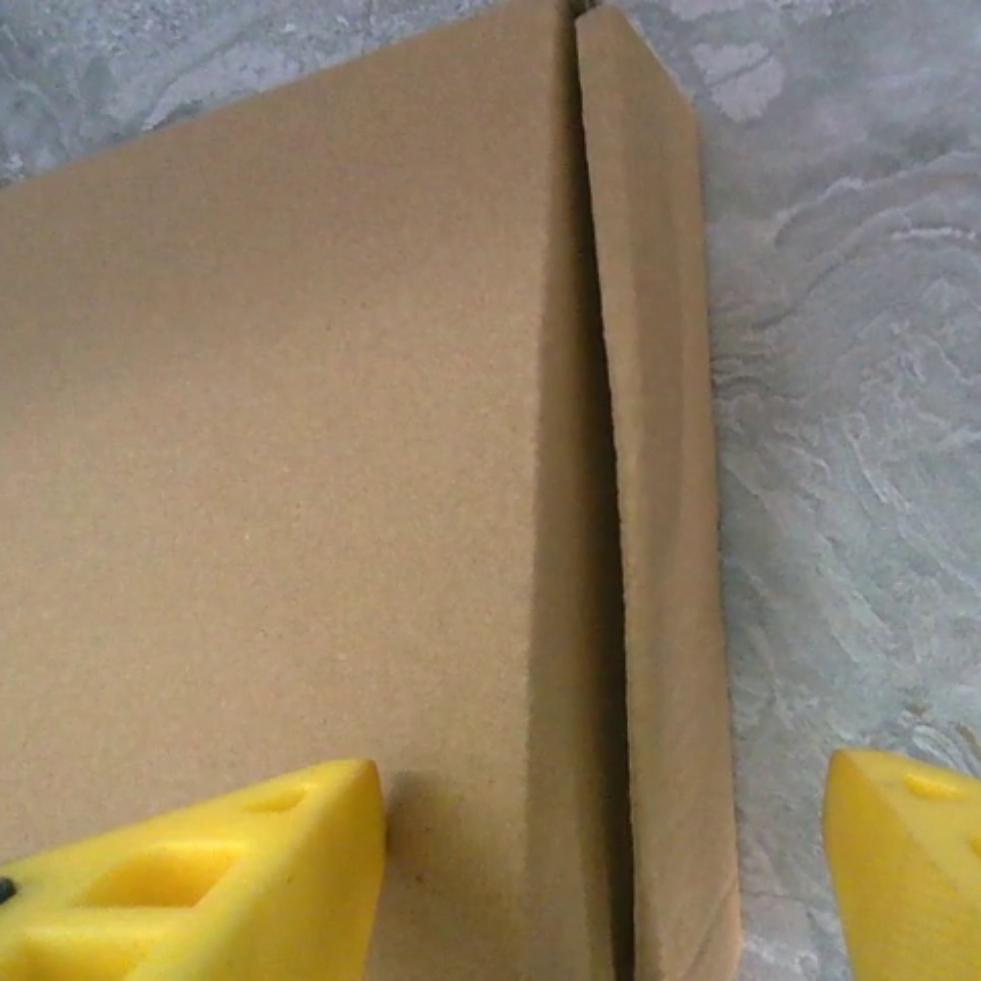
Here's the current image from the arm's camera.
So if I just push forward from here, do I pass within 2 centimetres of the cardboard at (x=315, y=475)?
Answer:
no
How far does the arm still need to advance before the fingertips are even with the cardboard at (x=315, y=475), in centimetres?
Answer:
3.1 centimetres
